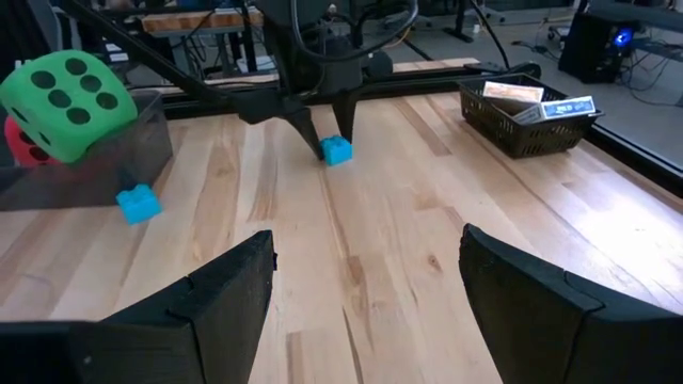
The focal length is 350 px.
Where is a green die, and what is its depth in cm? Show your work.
Pixel: (65, 96)
Edge pixels: (24, 130), (110, 70)
Size in pixels = √((110 − 24)² + (130 − 70)²) = 105 px
Physical size ≈ 9.6 cm
Depth = focal length × physical size / size in pixels = 350 × 9.6 / 105 = 32.0 cm
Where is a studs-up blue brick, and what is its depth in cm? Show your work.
Pixel: (139, 202)
Edge pixels: (132, 190), (146, 219)
Size in pixels = √((146 − 132)² + (219 − 190)²) = 32 px
Physical size ≈ 3.3 cm
Depth = focal length × physical size / size in pixels = 350 × 3.3 / 32 = 36.1 cm
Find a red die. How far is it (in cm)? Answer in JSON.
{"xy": [29, 155], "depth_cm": 37.3}
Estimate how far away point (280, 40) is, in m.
0.35
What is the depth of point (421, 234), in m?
0.32
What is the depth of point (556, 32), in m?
3.50
